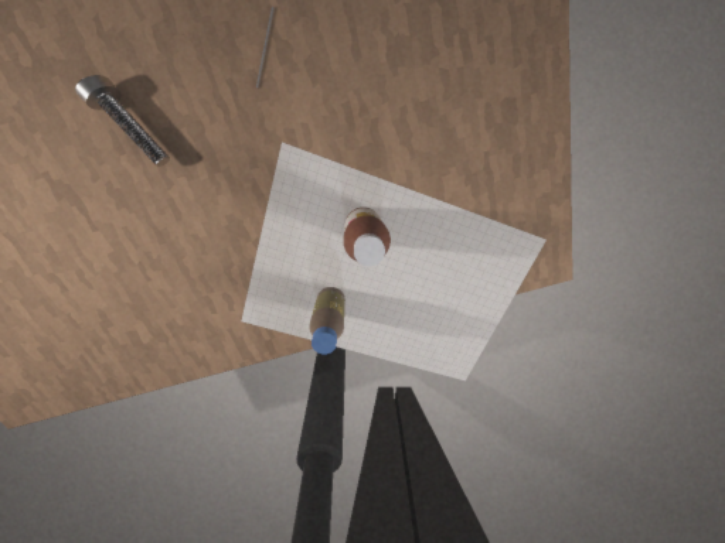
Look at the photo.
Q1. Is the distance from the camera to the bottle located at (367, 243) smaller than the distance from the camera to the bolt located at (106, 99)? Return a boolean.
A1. True

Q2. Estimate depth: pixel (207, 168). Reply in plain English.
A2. It's about 363 mm away.

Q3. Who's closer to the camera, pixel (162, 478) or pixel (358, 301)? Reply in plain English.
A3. I'd say pixel (358, 301).

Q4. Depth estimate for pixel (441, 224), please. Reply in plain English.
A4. Roughly 400 mm.

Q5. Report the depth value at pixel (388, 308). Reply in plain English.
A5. The camera is 444 mm from pixel (388, 308).

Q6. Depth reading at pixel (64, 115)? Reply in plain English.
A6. The camera is 336 mm from pixel (64, 115).

